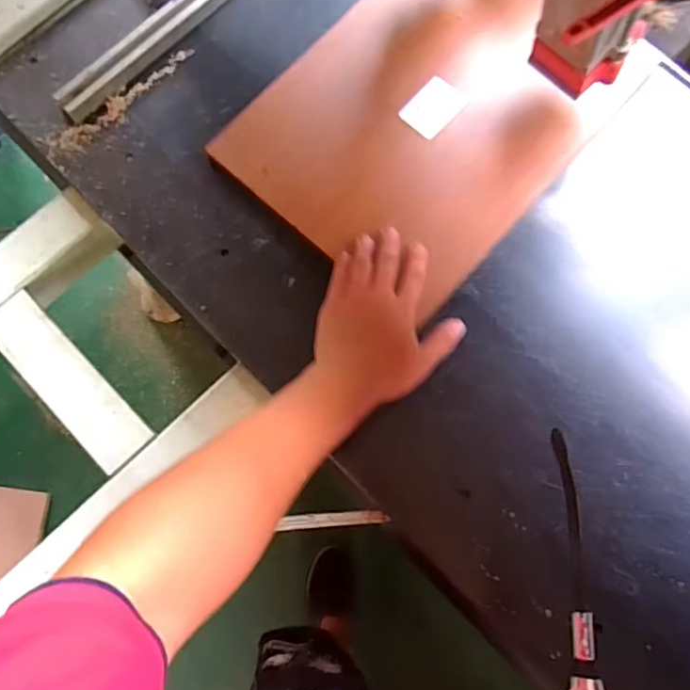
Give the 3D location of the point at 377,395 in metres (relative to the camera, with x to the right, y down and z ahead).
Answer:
(0.026, 0.043, 0.457)

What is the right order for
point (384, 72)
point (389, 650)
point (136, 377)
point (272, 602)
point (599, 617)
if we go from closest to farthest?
point (599, 617), point (384, 72), point (389, 650), point (272, 602), point (136, 377)

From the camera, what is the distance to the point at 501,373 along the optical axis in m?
0.550

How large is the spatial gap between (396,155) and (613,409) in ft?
1.092

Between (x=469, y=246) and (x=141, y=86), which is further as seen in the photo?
(x=141, y=86)

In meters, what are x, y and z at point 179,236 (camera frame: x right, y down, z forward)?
(-0.173, -0.112, 0.585)

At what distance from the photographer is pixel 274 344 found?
1.848 ft

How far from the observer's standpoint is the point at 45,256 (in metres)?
0.614

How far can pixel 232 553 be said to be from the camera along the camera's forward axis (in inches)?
13.90

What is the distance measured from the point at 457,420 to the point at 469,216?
204mm

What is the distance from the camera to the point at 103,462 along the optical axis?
1.816 feet

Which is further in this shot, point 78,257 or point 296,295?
point 78,257

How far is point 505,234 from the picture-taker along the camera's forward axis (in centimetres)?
56.9

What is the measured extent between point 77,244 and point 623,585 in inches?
26.01

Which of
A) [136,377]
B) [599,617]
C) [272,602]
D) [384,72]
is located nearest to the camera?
[599,617]

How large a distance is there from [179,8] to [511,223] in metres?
0.439

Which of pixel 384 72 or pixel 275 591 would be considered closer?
pixel 384 72

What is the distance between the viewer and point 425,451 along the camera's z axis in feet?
1.814

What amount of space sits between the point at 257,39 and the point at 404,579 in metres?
0.921

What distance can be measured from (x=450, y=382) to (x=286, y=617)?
0.989 m

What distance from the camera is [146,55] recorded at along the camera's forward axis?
632 millimetres

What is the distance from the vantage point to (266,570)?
4.254 feet

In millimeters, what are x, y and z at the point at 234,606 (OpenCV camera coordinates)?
(-255, 611, 1263)
